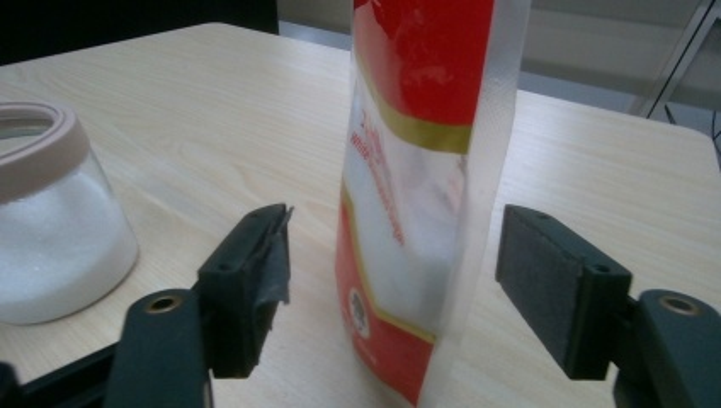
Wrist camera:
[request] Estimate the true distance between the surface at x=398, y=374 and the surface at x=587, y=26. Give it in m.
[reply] 1.517m or so.
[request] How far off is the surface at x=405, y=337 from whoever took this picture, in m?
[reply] I'd estimate 0.132m.
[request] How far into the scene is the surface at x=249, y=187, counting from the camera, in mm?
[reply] It's about 299mm away.
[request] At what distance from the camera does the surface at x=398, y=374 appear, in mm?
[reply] Estimated at 149mm.
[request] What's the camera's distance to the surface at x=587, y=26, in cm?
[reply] Somewhere near 126.4cm.
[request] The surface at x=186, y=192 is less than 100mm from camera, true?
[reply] No
